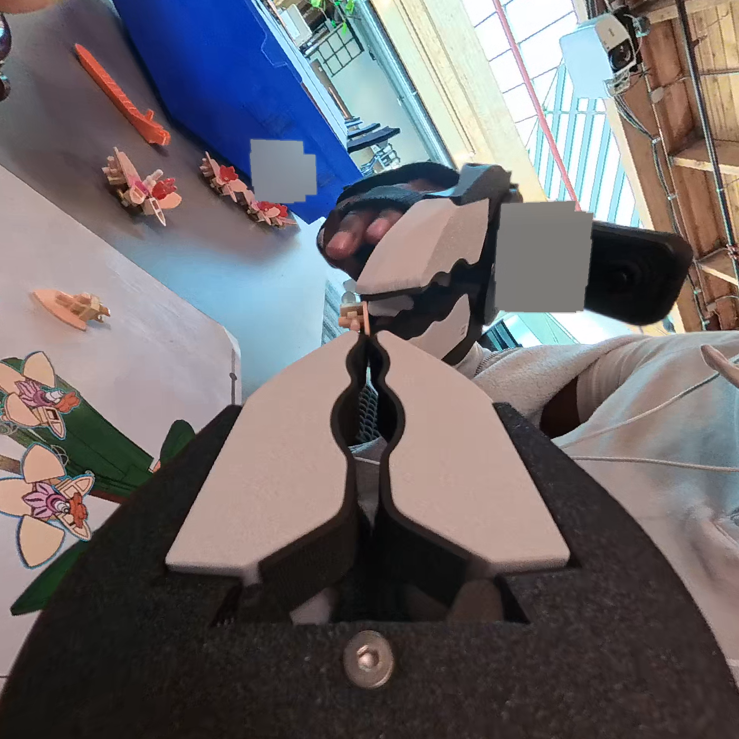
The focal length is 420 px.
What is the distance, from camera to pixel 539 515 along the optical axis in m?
0.070

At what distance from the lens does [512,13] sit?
15.161ft

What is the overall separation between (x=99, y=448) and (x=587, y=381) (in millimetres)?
337

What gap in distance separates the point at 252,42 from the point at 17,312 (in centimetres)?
29.3

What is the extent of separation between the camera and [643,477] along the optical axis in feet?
0.785

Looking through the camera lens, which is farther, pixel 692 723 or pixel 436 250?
pixel 436 250

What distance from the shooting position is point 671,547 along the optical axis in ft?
0.682

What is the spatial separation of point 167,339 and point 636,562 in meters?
0.204

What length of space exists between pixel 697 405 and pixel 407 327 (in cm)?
20.4

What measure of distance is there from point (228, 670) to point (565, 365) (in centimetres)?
35.9

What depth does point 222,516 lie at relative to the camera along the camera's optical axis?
0.234 feet

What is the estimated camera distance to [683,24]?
286.3cm

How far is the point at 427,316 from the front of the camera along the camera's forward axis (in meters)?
0.174

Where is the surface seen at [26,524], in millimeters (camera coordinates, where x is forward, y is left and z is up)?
(114, 91, -41)

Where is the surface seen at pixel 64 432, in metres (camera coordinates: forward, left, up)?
(0.136, 0.098, -0.020)

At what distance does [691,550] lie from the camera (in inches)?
8.00

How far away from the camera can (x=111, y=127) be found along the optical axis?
272mm

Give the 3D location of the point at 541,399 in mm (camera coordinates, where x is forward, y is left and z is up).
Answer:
(352, -143, -25)

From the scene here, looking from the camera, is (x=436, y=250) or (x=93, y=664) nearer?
(x=93, y=664)

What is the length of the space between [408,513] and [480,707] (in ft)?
0.094
